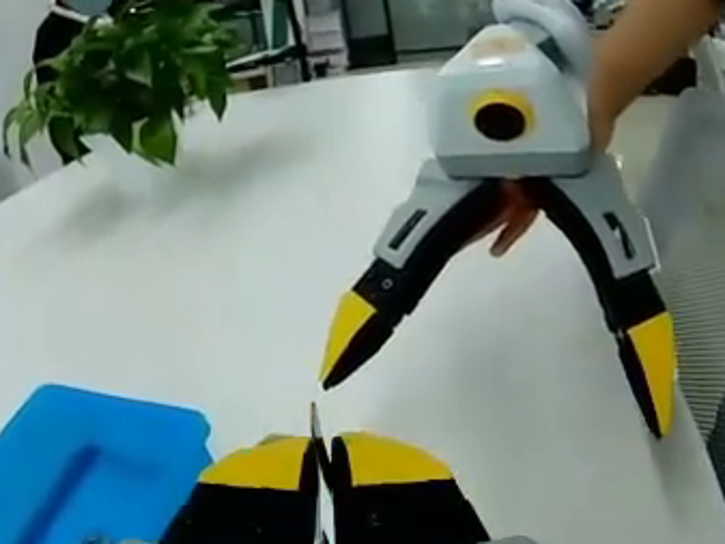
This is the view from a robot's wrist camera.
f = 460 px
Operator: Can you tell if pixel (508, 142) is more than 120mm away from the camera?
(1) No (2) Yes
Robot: 2
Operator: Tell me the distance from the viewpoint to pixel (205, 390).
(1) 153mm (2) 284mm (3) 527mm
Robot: 2
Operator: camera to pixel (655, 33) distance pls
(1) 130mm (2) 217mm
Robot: 2
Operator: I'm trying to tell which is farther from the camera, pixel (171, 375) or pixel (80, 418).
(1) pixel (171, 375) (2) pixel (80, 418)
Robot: 1
